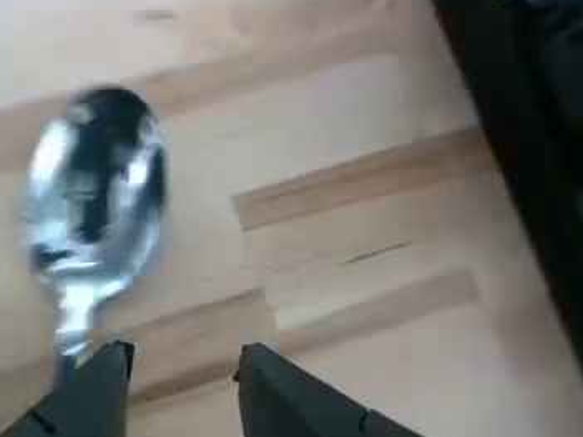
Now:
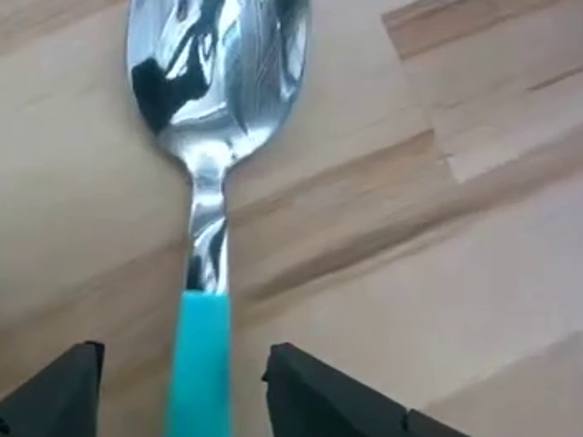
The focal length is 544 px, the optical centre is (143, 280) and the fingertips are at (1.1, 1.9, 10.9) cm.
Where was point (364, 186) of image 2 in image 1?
[203, 328]
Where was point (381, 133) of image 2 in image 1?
[220, 287]
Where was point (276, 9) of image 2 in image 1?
[150, 184]
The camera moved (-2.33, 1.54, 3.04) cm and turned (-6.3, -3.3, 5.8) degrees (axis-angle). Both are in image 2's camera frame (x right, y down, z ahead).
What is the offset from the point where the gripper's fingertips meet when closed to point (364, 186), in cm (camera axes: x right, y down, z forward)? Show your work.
Same point in image 1: (203, 328)
Lens distortion: small
Without the rotation = (203, 328) rotated by (6.3, 3.3, -5.8) degrees = (236, 260)
Disparity in x = 236 - 364 = -128 px
Pixels from centre = 236 - 143 = 93 px
Depth = (focal length × move right - pixels from centre × move ahead) / disparity = (544 × (-2.33) - 93 × 3.04) / (-128) = (-1267.52 - 282.72) / (-128) = -1550.24 / (-128) = 12.1 cm
Right of the camera = (x - centre x) × depth / focal length = (364 - 143) × 12.1 / 544 = 4.9 cm
Down from the camera = (y - centre y) × depth / focal length = (186 - 280) × 12.1 / 544 = -2.1 cm
From the fingertips = (right, down, depth) - fingertips = (4.9, -2.1, 12.1) - (1.1, 1.9, 10.9) = (3.8, -4.0, 1.2) cm
Between the fingers? no
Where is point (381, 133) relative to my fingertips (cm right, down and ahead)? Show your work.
Same point in image 1: (220, 287)
Lens distortion: small
Without the rotation = (220, 287) rotated by (6.3, 3.3, -5.8) degrees = (250, 217)
Disparity in x = 250 - 381 = -131 px
Pixels from centre = 250 - 143 = 107 px
Depth = (focal length × move right - pixels from centre × move ahead) / disparity = (544 × (-2.33) - 107 × 3.04) / (-131) = (-1267.52 - 325.28) / (-131) = -1592.8 / (-131) = 12.2 cm
Right of the camera = (x - centre x) × depth / focal length = (381 - 143) × 12.2 / 544 = 5.3 cm
Down from the camera = (y - centre y) × depth / focal length = (133 - 280) × 12.2 / 544 = -3.3 cm
From the fingertips = (right, down, depth) - fingertips = (5.3, -3.3, 12.2) - (1.1, 1.9, 10.9) = (4.2, -5.2, 1.3) cm
Between the fingers? no
